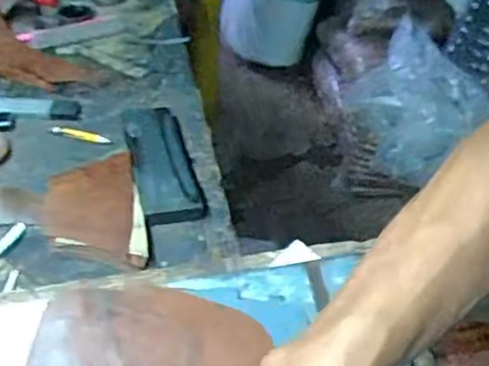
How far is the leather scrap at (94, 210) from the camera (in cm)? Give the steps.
Edge pixels: (123, 151), (123, 265)
True size ≈ 9.7 cm
Size in the image = 265 − 151 = 114 px
Focal length ≈ 650 px
Depth = focal length × true size / size in the image = 650 × 9.7 / 114 = 55.3 cm
